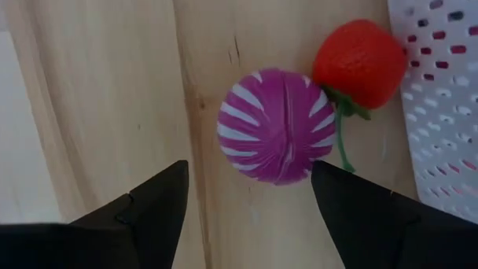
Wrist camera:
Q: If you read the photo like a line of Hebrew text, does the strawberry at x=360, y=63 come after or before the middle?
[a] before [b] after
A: a
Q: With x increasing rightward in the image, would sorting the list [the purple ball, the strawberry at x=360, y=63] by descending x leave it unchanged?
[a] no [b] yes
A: a
